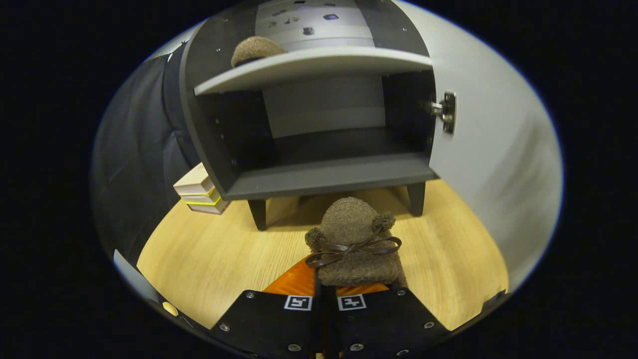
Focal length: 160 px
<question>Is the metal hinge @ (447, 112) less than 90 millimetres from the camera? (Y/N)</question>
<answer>N</answer>
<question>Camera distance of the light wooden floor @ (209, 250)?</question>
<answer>26.0 centimetres</answer>
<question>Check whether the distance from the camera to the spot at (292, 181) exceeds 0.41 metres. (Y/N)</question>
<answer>N</answer>
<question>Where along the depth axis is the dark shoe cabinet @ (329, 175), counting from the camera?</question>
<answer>21.9 centimetres</answer>
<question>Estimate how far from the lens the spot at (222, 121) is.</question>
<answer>20.7 centimetres</answer>
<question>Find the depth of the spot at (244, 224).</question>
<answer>32.1 centimetres</answer>
